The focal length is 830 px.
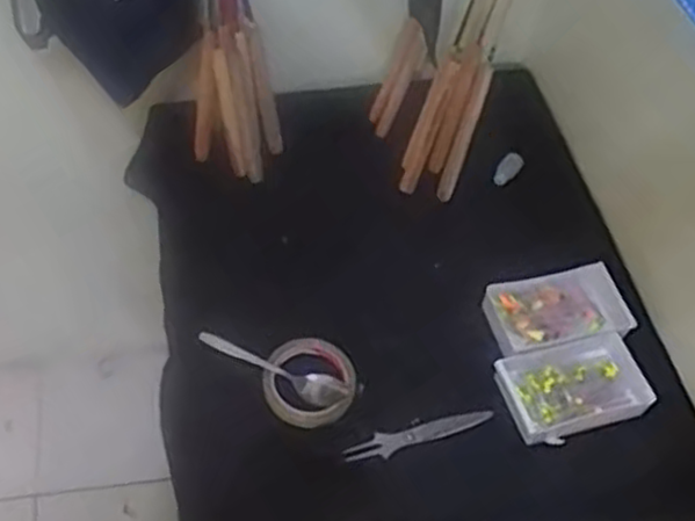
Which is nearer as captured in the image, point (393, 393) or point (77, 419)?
point (393, 393)

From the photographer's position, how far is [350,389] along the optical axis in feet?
2.887

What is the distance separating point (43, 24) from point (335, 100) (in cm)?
40.2

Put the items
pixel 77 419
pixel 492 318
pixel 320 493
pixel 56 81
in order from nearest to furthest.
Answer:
pixel 320 493 < pixel 492 318 < pixel 56 81 < pixel 77 419

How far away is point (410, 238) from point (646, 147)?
285 mm

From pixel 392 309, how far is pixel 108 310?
35.31 inches

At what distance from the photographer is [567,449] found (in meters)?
0.881

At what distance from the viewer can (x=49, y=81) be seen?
40.37 inches

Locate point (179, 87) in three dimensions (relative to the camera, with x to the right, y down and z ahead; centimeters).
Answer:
(-22.7, -23.4, 109.5)

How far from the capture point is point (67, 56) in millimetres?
985

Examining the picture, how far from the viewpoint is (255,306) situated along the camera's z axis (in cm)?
98.2

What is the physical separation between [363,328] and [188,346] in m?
0.222

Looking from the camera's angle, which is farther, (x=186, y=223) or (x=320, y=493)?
(x=186, y=223)

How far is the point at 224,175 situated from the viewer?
1053mm

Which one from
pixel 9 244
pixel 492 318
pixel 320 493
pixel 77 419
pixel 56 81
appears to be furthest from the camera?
pixel 77 419

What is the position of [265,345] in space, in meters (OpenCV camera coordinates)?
(-0.098, 0.099, 0.975)

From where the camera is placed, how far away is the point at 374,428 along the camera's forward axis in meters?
0.870

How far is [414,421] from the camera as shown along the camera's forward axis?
0.881 metres

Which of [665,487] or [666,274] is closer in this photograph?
[665,487]

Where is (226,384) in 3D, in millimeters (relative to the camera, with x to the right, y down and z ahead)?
(-130, 133, 885)

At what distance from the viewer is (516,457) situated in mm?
877

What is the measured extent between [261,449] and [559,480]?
30.0 cm

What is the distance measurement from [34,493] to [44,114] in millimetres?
755
